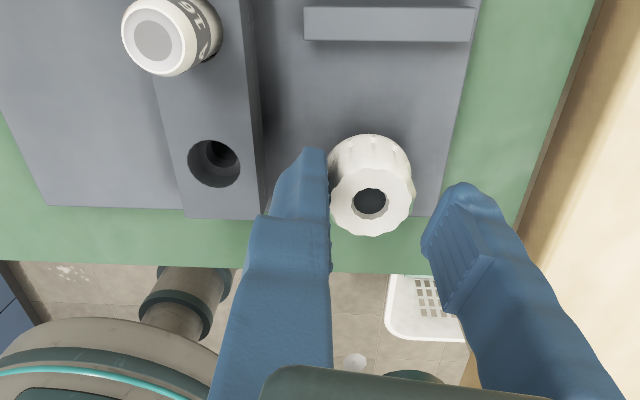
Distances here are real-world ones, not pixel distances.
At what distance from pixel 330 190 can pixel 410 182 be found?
3.3cm

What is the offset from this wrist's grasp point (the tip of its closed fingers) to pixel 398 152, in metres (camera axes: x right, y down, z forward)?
(0.035, -0.014, 0.004)

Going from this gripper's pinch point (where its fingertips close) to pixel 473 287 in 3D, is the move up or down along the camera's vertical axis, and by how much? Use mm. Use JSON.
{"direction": "down", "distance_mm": 36}

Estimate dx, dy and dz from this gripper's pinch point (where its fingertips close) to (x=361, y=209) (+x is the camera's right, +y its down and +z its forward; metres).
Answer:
(0.018, 0.011, 0.000)

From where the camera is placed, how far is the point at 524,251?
0.377 feet

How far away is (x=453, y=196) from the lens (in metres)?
0.14

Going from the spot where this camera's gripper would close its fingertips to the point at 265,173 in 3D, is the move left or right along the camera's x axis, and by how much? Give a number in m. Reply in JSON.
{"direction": "left", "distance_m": 0.028}

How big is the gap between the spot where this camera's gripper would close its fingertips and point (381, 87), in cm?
5.1

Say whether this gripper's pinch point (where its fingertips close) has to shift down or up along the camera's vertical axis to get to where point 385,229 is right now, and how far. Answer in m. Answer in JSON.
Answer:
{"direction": "down", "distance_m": 0.020}

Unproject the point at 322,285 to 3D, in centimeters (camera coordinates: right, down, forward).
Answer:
(0.1, 1.9, 7.7)

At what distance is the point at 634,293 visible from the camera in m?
0.20

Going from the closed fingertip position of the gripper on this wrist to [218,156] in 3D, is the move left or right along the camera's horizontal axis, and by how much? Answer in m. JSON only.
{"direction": "left", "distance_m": 0.051}

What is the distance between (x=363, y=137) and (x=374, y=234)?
0.04 m

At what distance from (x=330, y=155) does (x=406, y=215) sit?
0.04 m

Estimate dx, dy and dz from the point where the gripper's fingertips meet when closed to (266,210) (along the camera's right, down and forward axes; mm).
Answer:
(-29, 13, 44)

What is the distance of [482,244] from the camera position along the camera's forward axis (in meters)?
0.11

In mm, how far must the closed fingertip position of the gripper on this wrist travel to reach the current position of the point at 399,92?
55

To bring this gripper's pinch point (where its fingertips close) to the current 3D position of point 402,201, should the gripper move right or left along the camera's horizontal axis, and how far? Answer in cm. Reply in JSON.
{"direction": "right", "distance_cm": 3.4}

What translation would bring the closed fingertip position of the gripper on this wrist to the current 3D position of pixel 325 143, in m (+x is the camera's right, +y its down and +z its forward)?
(0.003, -0.020, 0.021)

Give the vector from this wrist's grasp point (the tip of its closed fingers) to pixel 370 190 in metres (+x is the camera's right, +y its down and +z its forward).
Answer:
(0.021, 0.003, -0.006)
